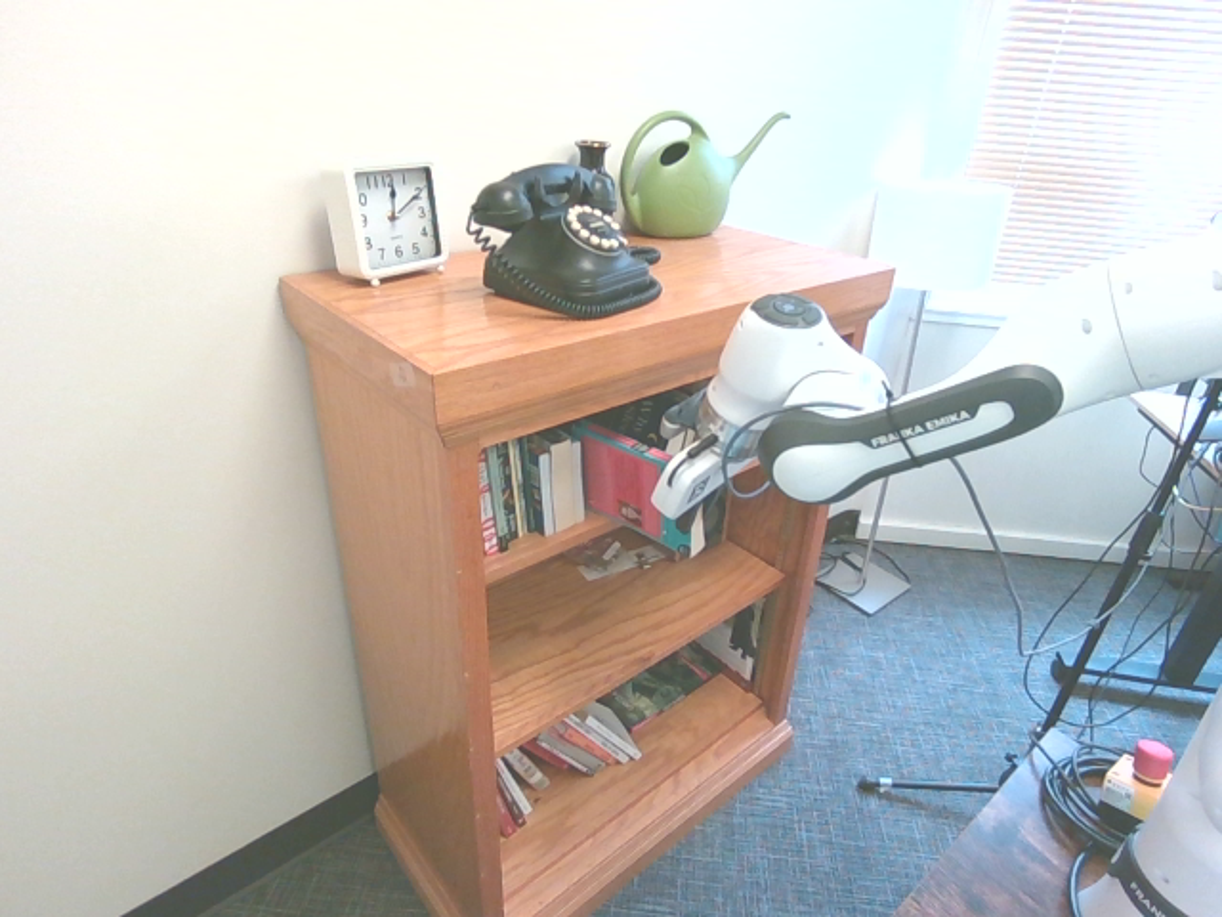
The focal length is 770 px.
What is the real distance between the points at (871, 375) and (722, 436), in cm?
16.6
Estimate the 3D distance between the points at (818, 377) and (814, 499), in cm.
12.5
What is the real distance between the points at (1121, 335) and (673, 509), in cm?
44.5
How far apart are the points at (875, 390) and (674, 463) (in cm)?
21.9
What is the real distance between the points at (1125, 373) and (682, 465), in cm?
39.8
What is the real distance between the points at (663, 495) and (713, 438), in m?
0.08
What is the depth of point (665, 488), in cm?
85.3
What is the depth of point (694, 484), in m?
0.84
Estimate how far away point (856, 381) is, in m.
0.75
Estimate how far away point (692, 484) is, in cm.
83.4
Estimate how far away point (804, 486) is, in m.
0.71
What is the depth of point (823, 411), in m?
0.71
